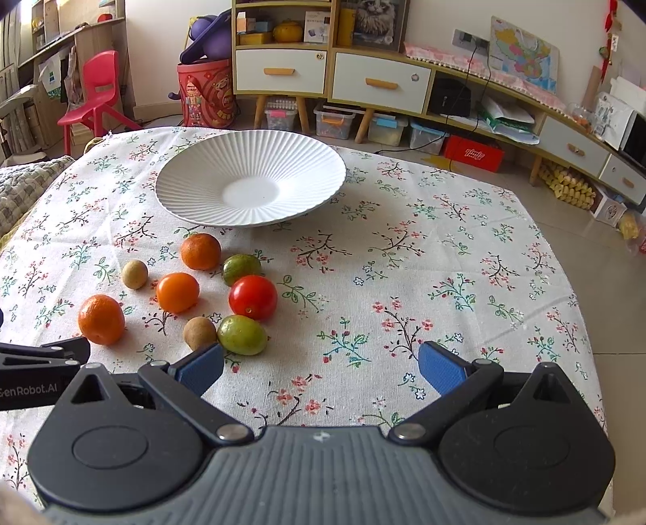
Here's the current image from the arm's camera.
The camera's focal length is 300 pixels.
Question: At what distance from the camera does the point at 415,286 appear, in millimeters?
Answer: 273 mm from the camera.

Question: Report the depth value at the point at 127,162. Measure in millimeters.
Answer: 387 mm from the camera.

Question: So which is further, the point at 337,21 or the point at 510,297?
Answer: It would be the point at 337,21.

